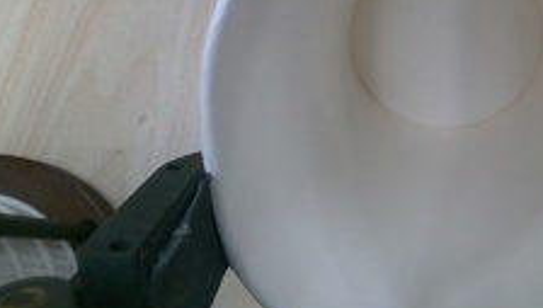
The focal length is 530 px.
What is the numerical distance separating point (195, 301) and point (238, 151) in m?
0.025

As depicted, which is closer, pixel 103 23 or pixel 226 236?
pixel 226 236

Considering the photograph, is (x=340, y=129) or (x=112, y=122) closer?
(x=340, y=129)

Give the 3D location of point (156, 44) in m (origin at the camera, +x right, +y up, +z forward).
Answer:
(-0.045, 0.044, 0.220)

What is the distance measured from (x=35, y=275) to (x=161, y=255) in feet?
0.357

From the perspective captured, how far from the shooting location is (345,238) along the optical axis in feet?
0.317

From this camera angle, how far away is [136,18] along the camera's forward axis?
0.223 m

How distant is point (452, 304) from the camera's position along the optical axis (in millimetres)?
88

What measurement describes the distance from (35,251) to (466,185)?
0.129m

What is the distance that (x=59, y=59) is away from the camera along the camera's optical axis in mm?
224

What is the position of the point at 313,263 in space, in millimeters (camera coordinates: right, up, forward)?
(8, -19, 94)

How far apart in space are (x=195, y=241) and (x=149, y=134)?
0.135m

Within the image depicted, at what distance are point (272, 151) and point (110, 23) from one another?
152 millimetres

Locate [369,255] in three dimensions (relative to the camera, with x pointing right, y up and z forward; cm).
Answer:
(1.8, -1.9, 9.5)

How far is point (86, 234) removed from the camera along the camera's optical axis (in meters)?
0.189

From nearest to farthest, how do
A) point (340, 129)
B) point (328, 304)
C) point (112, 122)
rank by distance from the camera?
point (328, 304)
point (340, 129)
point (112, 122)

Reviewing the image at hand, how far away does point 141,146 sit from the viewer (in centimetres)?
21.2

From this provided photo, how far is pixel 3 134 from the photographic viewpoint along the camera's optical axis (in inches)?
8.67

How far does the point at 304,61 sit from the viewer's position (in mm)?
102

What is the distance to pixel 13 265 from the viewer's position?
158 millimetres

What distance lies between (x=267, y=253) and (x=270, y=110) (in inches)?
1.00

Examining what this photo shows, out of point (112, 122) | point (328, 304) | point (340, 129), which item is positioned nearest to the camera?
point (328, 304)
